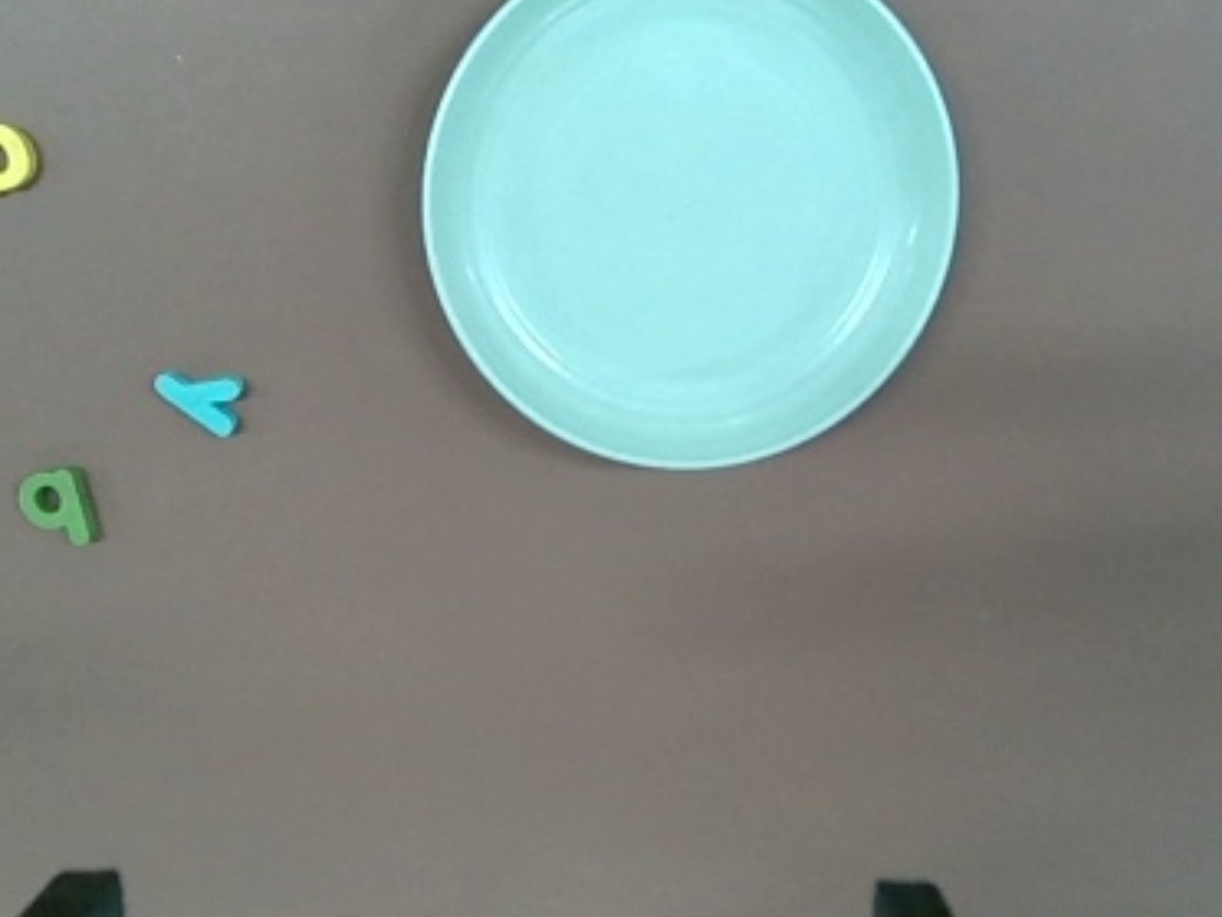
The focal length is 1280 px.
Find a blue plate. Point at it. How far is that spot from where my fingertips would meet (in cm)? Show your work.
Where the fingertips would meet: pixel (508, 908), depth ≈ 16.4 cm
Blue plate: pixel (691, 162), depth ≈ 48.5 cm
Forward = object depth - fingertip depth = 48.5 - 16.4 = 32.1 cm
Right of the fingertips ≈ 4.8 cm
Down from the fingertips ≈ -16.8 cm
Total distance = √(forward² + right² + down²) = √(32.1² + 4.8² + (-16.8)²) = 36.5 cm
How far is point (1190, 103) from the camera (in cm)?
49.0
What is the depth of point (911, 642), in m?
0.544
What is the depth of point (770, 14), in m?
0.467
